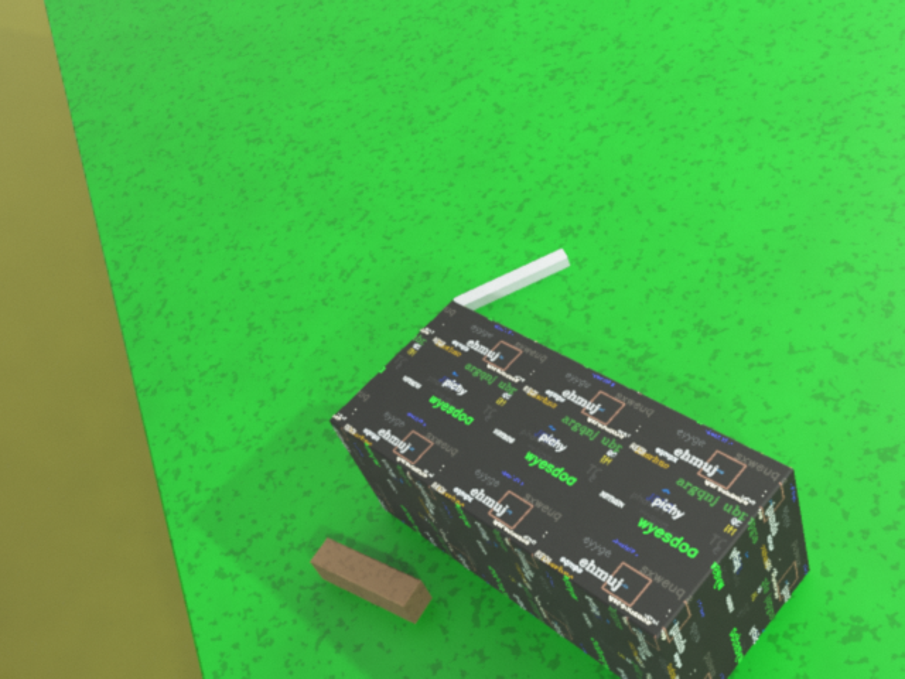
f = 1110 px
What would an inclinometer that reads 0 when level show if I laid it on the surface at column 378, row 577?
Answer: 0°.
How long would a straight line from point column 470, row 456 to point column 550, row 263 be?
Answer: 20.0 centimeters.
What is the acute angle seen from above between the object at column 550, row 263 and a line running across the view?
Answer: 18°.
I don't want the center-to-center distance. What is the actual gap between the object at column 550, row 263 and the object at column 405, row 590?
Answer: 16.4 centimeters.
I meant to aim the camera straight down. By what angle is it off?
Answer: 46°.
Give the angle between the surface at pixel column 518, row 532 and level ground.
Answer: 1°.
